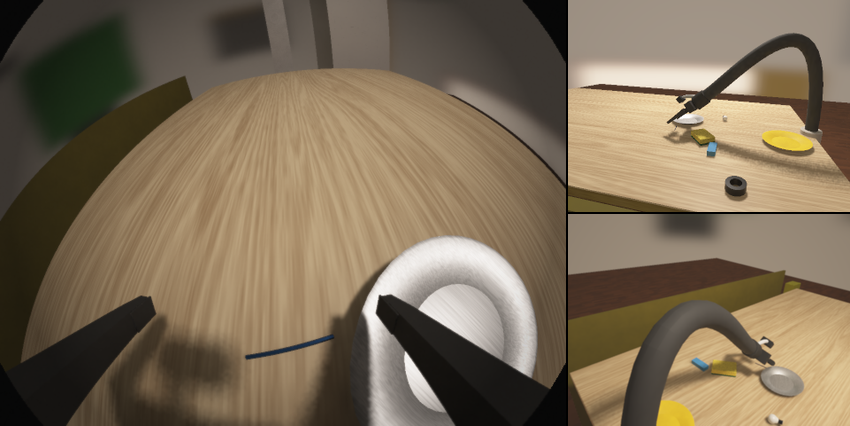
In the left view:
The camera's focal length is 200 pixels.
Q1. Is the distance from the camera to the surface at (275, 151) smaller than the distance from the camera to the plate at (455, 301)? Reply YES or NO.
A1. NO

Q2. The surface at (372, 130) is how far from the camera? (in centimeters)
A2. Somewhere near 26.8cm.

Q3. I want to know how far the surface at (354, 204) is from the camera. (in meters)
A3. Estimated at 0.169m.

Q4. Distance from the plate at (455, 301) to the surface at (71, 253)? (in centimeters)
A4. About 45.6cm apart.

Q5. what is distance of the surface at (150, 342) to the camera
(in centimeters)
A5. 10.3cm or so.

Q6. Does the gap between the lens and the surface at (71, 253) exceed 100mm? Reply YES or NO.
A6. YES

